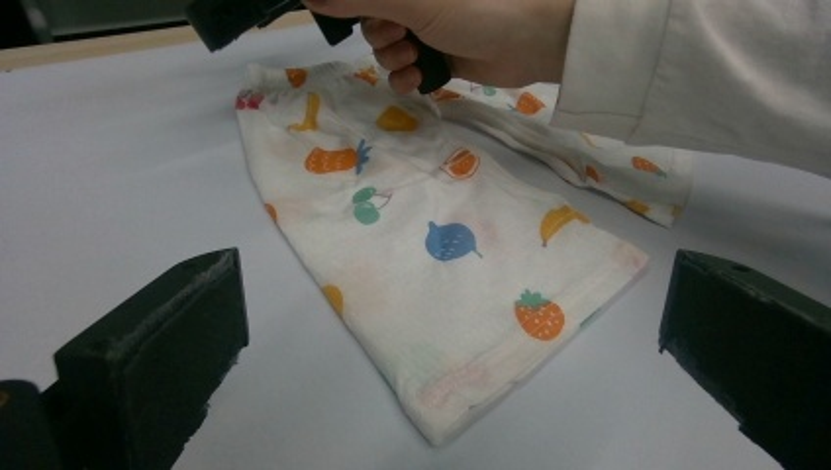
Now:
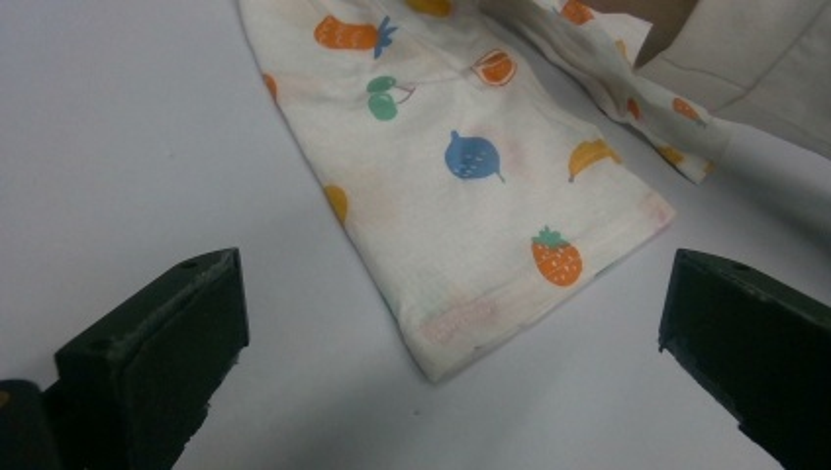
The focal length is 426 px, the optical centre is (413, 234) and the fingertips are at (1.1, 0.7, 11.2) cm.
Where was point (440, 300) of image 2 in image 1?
[433, 369]
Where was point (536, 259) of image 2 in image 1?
[519, 320]
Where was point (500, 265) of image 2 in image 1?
[487, 330]
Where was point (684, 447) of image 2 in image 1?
out of view
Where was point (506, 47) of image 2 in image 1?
[469, 145]
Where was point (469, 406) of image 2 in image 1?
[474, 464]
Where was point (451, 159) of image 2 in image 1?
[431, 246]
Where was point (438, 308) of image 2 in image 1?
[432, 377]
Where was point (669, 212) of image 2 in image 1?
[643, 257]
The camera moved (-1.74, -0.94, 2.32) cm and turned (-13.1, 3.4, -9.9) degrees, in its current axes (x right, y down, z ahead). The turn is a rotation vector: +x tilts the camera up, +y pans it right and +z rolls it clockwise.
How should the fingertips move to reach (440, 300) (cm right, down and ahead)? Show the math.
In image 1: (433, 369)
Lens distortion: small
With the camera's turn undone = (433, 369) rotated by (13.1, -3.4, 9.9) degrees = (393, 267)
Parallax in x = 393 - 440 = -47 px
Pixels from centre = 393 - 413 = -20 px
Depth = (focal length · move right - pixels from centre · move ahead) / parallax = (426 · (-1.74) - (-20) · 2.32) / (-47) = (-741.24 - (-46.4)) / (-47) = -694.84 / (-47) = 14.8 cm
Right of the camera = (x - centre x) · depth / focal length = (440 - 413) · 14.8 / 426 = 0.9 cm
Down from the camera = (y - centre y) · depth / focal length = (300 - 234) · 14.8 / 426 = 2.3 cm
Offset = (right, down, depth) - fingertips = (0.9, 2.3, 14.8) - (1.1, 0.7, 11.2) = (-0.2, 1.6, 3.6) cm
Between the fingers? no
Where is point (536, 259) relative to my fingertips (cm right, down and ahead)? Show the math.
In image 1: (519, 320)
Lens distortion: small
With the camera's turn undone = (519, 320) rotated by (13.1, -3.4, 9.9) degrees = (483, 236)
Parallax in x = 483 - 536 = -53 px
Pixels from centre = 483 - 413 = 70 px
Depth = (focal length · move right - pixels from centre · move ahead) / parallax = (426 · (-1.74) - 70 · 2.32) / (-53) = (-741.24 - 162.4) / (-53) = -903.64 / (-53) = 17.0 cm
Right of the camera = (x - centre x) · depth / focal length = (536 - 413) · 17.0 / 426 = 4.9 cm
Down from the camera = (y - centre y) · depth / focal length = (259 - 234) · 17.0 / 426 = 1.0 cm
Offset = (right, down, depth) - fingertips = (4.9, 1.0, 17.0) - (1.1, 0.7, 11.2) = (3.8, 0.3, 5.8) cm
Between the fingers? no
